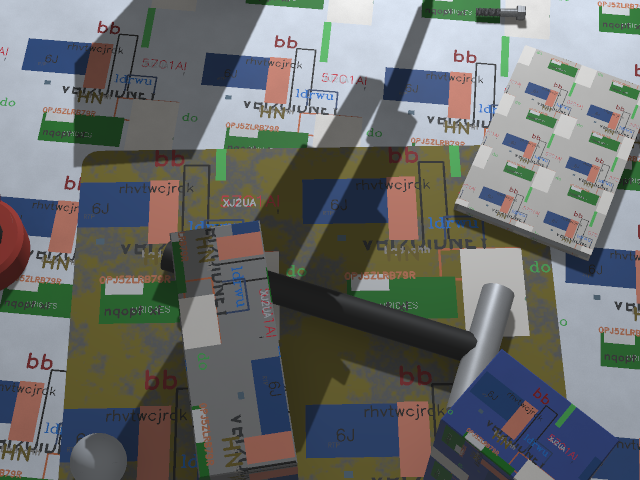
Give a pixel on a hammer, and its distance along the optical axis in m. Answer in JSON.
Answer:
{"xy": [400, 322], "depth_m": 0.986}

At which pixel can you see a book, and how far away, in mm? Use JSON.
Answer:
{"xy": [553, 153], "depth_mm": 1069}

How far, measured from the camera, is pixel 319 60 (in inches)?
44.33

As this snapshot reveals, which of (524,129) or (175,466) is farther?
(524,129)

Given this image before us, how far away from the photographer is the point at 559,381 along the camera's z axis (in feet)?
3.25

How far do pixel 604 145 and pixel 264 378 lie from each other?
1.486ft

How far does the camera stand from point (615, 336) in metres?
1.01

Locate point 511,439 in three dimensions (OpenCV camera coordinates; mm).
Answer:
(122, 127, 786)

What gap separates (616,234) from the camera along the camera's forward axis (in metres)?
1.05

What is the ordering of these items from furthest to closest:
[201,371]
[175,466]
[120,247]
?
[120,247]
[175,466]
[201,371]

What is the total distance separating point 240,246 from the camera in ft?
2.62

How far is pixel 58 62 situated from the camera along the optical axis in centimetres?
112.4

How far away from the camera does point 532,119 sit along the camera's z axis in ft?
3.56

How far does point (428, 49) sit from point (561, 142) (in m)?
0.15

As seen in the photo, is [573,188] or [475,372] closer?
[475,372]

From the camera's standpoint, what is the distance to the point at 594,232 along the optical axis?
1.04m

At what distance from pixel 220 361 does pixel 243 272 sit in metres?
0.06

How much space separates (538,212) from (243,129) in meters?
0.27

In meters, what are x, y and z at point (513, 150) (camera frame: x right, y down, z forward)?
(0.167, -0.077, 1.071)
